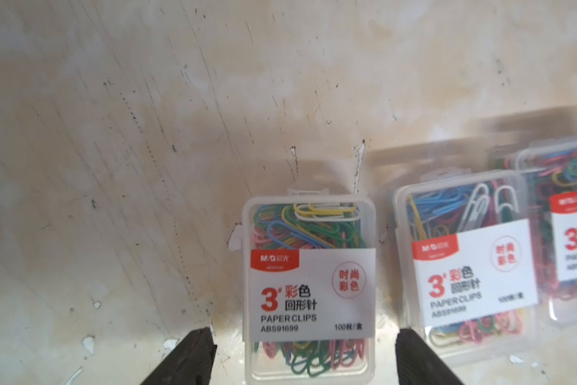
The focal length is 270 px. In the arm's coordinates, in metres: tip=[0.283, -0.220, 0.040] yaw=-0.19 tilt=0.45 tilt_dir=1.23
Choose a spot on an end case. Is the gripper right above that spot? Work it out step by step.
End case: pixel (316, 285)
Spot straight below the gripper: (296, 340)
Offset right in the image ≈ 0.007 m
Offset up in the image ≈ 0.019 m
Image right, in the arm's axes = (cos(yaw), sin(yaw)) = (cos(-0.19), sin(-0.19)) = (0.982, -0.189)
Image up, in the arm's axes = (-sin(yaw), cos(yaw)) = (0.189, 0.982)
Move = offset right × image right + offset up × image up = 0.007 × (0.982, -0.189) + 0.019 × (0.189, 0.982) = (0.010, 0.017) m
New position = tip + move = (0.283, -0.220) + (0.010, 0.017) = (0.293, -0.203) m
Distance to move = √(0.010² + 0.017²) = 0.01972 m
Lined up (within 0.02 m)? 0.01972 < 0.02, so yes
